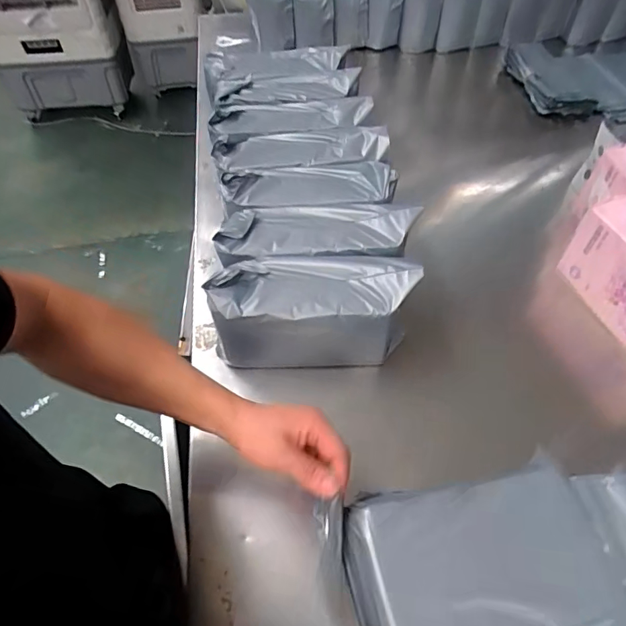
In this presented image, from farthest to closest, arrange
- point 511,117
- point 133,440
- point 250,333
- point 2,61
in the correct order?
1. point 2,61
2. point 133,440
3. point 511,117
4. point 250,333

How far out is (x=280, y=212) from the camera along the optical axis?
64.4 cm

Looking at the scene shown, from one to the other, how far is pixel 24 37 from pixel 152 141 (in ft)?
2.231

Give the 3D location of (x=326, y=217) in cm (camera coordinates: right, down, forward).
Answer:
(1.8, -13.0, 64.2)

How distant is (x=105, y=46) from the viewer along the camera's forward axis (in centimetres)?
217.6

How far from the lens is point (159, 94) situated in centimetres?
226.6

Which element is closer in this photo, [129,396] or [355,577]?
[355,577]

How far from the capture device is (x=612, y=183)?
0.747 m

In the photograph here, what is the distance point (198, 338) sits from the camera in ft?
2.282

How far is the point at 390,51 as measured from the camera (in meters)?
1.190

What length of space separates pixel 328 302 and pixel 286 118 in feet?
1.267

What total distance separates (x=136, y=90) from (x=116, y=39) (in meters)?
0.221

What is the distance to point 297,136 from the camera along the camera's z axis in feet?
2.471

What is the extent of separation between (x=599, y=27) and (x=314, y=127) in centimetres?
109.2

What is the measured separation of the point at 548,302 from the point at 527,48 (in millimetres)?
748

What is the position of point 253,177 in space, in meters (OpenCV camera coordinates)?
(-0.086, -0.196, 0.686)

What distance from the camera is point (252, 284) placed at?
1.855 ft

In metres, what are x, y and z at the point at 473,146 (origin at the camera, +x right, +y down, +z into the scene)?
(0.455, -0.473, 1.346)

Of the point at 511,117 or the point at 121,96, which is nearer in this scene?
the point at 511,117

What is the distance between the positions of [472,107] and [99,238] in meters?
1.577

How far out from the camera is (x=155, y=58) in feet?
7.227

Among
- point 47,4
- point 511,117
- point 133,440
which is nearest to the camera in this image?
point 511,117

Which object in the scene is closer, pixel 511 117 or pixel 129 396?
pixel 129 396
